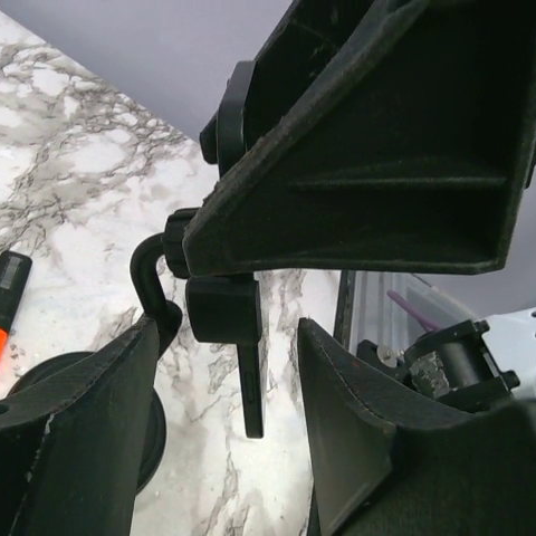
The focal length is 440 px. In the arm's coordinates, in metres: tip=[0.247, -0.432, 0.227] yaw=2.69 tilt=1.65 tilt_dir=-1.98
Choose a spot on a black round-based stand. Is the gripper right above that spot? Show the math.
Black round-based stand: pixel (155, 438)
Going straight down, the gripper lands at: (227, 328)
Offset right in the picture: about 0.039 m, ignoring height (the point only appears left of the landing spot because of the viewpoint)
Offset up in the picture: about 0.046 m, ignoring height (the point only appears below the landing spot because of the viewpoint)
Picture right, in the arm's axes = (cos(yaw), sin(yaw)) = (cos(2.69), sin(2.69)) = (-0.900, 0.436)
Picture up, in the arm's axes = (-sin(yaw), cos(yaw)) = (-0.436, -0.900)
Move = offset right * picture right + offset up * picture up = 0.039 * (-0.900, 0.436) + 0.046 * (-0.436, -0.900) = (-0.055, -0.024) m
Target = tip + move = (0.247, -0.432) + (-0.055, -0.024) = (0.192, -0.456) m
Distance to move = sqrt((-0.055)^2 + (-0.024)^2) = 0.060 m
Lined up (within 0.02 m)? 0.060 >= 0.02, so no
